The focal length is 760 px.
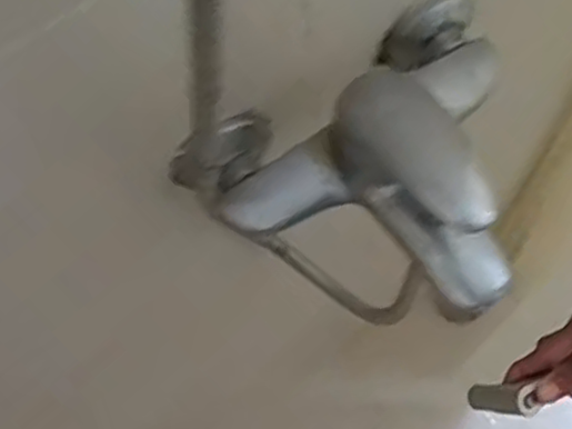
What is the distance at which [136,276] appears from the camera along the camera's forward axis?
115.3 cm

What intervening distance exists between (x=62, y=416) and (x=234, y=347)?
275mm

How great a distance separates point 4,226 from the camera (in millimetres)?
1075

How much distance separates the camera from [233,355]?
118.2 centimetres

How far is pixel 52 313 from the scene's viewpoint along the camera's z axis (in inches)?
43.16

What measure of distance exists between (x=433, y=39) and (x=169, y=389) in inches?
32.60

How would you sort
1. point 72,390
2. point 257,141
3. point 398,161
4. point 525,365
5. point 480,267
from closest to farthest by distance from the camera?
point 398,161
point 480,267
point 257,141
point 525,365
point 72,390

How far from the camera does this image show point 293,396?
3.907 feet

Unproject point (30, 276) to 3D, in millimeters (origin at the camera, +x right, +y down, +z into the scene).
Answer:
(-366, 89, 1089)

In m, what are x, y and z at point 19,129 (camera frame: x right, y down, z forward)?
(-0.371, -0.117, 1.074)

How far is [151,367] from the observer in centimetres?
114.7

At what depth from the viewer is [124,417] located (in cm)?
111.9

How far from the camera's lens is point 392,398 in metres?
1.191

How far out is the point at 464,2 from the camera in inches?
18.14

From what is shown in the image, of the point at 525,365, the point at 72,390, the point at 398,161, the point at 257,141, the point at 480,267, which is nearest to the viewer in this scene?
the point at 398,161

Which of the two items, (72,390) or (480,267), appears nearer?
(480,267)

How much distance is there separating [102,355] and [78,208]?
0.722 feet

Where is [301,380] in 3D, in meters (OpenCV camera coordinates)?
(0.025, 0.266, 1.193)

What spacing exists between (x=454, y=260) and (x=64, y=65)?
80.4 cm

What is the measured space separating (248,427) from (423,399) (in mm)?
283

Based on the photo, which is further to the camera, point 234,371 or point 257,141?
point 234,371

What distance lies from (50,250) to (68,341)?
5.32 inches
